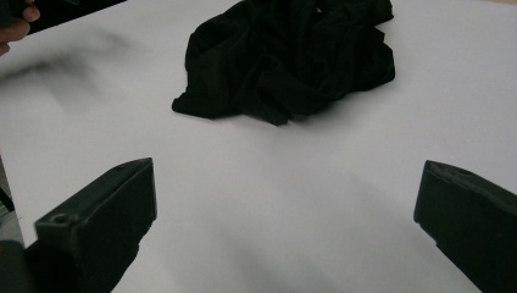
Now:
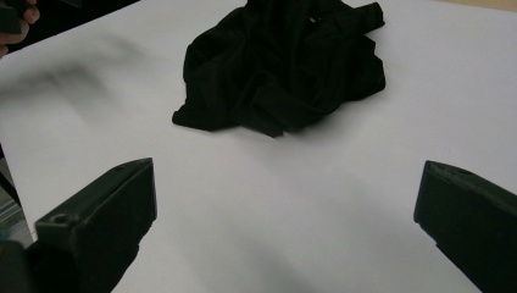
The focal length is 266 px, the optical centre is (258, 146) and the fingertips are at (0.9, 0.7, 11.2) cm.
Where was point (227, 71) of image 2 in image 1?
[230, 57]
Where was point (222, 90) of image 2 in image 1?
[225, 77]
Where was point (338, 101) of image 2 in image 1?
[346, 88]
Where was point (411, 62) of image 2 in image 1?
[422, 54]
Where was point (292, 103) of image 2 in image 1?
[298, 87]
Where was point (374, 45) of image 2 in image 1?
[384, 37]
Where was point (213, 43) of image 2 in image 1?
[217, 31]
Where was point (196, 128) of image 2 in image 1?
[197, 116]
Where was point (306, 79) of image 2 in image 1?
[313, 66]
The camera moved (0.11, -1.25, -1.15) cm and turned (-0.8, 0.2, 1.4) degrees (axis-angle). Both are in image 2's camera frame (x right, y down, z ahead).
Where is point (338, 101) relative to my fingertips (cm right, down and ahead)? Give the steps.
Match in image 1: (346, 88)
Lens distortion: small
With the camera's turn undone = (346, 88) rotated by (0.8, -0.2, -1.4) degrees = (344, 82)
Parallax in y = 82 - 101 = -19 px
Pixels from centre = 82 - 146 = -64 px
Depth = (focal length * move down - pixels from centre * move ahead) / parallax = (266 * (-1.25) - (-64) * (-1.15)) / (-19) = (-332.5 - 73.6) / (-19) = -406.1 / (-19) = 21.4 cm
Right of the camera = (x - centre x) * depth / focal length = (338 - 258) * 21.4 / 266 = 6.4 cm
Down from the camera = (y - centre y) * depth / focal length = (101 - 146) * 21.4 / 266 = -3.6 cm
From the fingertips = (right, down, depth) - fingertips = (6.4, -3.6, 21.4) - (0.9, 0.7, 11.2) = (5.5, -4.3, 10.2) cm
Between the fingers? no
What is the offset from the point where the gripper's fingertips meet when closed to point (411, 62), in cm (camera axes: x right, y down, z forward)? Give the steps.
Match in image 1: (422, 54)
Lens distortion: small
With the camera's turn undone = (422, 54) rotated by (0.8, -0.2, -1.4) degrees = (419, 46)
Parallax in y = 46 - 62 = -16 px
Pixels from centre = 46 - 146 = -100 px
Depth = (focal length * move down - pixels from centre * move ahead) / parallax = (266 * (-1.25) - (-100) * (-1.15)) / (-16) = (-332.5 - 115) / (-16) = -447.5 / (-16) = 28.0 cm
Right of the camera ≈ 16.4 cm
Down from the camera ≈ -8.8 cm
From the fingertips = (right, down, depth) - fingertips = (16.4, -8.8, 28.0) - (0.9, 0.7, 11.2) = (15.5, -9.5, 16.8) cm
Between the fingers? no
